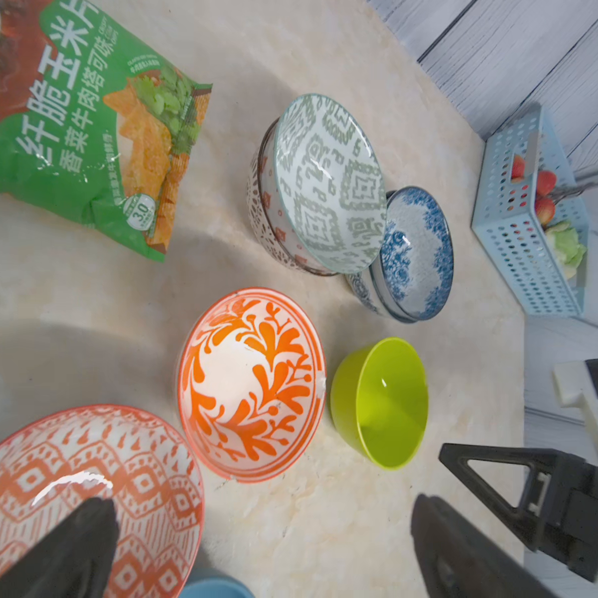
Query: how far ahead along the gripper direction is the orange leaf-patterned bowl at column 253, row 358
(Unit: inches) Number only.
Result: 6.0
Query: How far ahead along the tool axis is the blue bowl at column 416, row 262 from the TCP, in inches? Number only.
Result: 10.8
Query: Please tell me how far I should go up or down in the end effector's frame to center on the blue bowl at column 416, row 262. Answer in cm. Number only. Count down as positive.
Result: 2.8
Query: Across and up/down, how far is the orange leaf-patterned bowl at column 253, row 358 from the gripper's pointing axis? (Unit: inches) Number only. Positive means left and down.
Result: (-0.1, 2.3)
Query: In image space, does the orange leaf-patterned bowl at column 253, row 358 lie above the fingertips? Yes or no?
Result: Yes.
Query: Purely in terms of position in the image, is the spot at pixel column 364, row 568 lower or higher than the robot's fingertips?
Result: Lower.
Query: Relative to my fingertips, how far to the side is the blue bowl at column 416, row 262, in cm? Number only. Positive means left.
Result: -17.4
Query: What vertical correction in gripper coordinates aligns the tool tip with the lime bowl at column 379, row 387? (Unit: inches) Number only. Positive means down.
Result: 5.4
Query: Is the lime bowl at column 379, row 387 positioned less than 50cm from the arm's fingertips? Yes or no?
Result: Yes.
